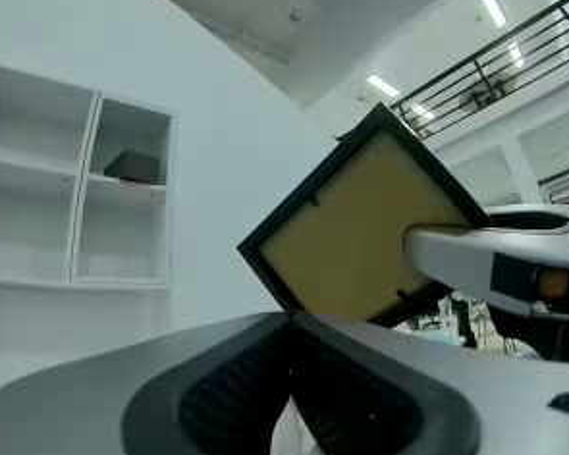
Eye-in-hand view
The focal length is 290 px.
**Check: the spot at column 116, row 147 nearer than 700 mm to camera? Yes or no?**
No

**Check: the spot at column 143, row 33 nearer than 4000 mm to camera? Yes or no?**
Yes

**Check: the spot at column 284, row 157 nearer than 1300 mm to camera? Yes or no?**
No

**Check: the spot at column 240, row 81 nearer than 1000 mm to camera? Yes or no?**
No

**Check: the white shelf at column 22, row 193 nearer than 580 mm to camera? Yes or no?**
No

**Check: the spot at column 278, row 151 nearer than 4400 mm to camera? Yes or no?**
Yes

